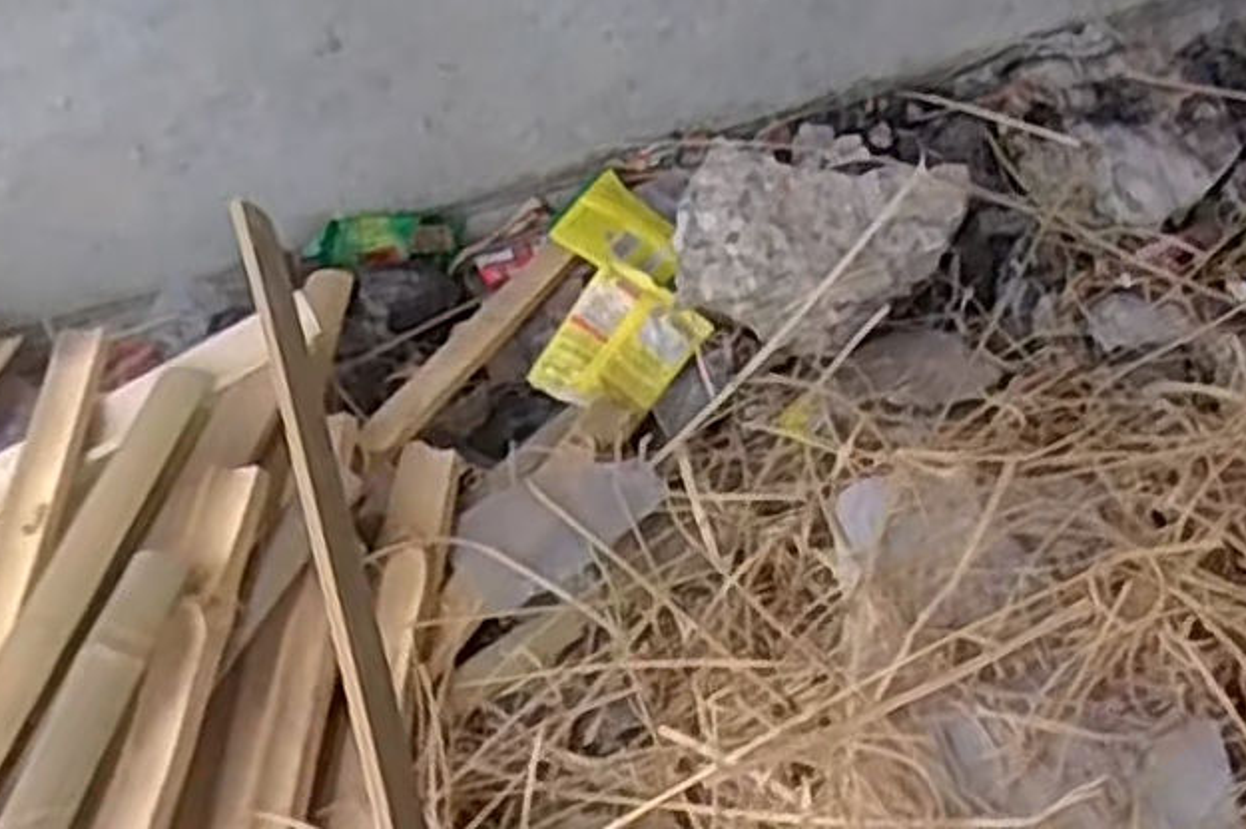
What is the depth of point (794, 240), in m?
1.052
